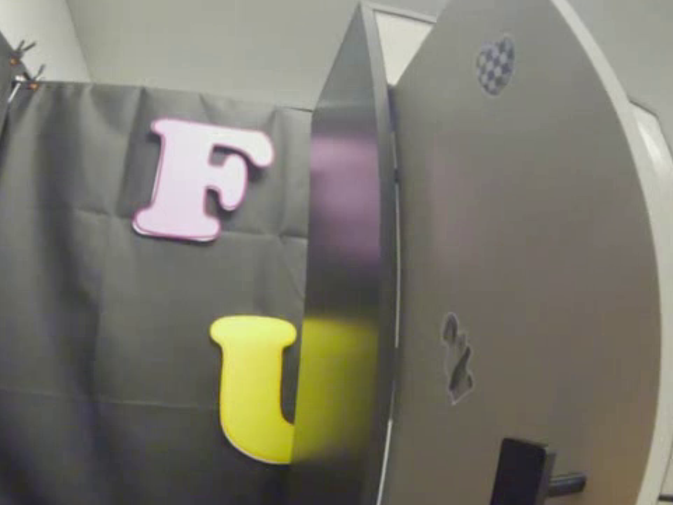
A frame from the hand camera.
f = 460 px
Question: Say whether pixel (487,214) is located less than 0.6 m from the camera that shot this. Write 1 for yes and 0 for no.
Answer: 1

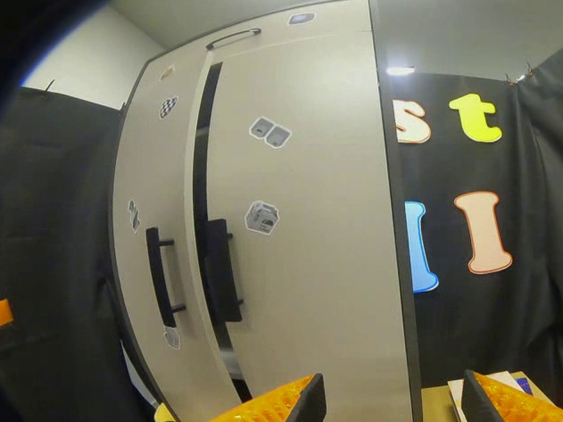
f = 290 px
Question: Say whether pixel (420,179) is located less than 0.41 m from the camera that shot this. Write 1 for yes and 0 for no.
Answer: 0

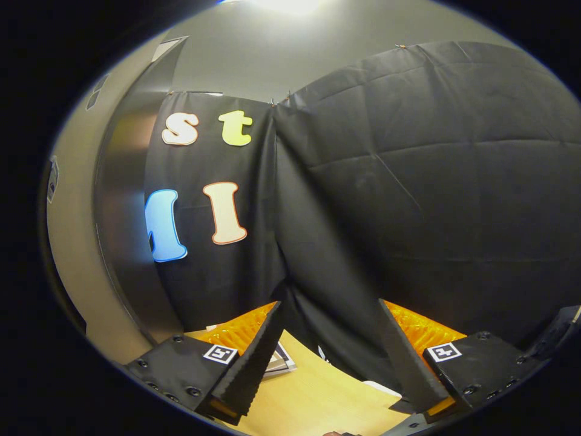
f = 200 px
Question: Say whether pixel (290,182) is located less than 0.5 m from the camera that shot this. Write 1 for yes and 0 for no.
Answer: 0

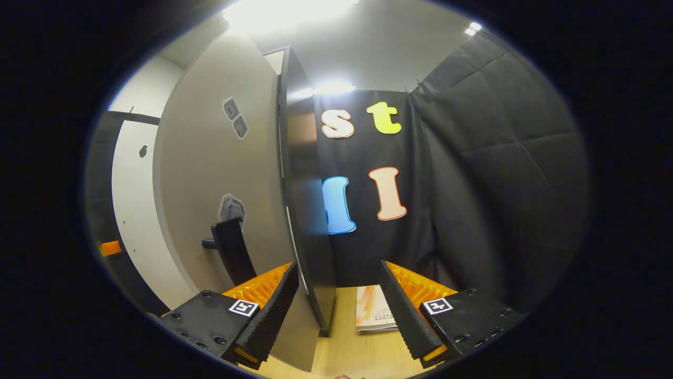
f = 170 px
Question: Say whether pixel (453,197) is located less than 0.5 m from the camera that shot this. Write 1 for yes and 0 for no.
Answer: 0

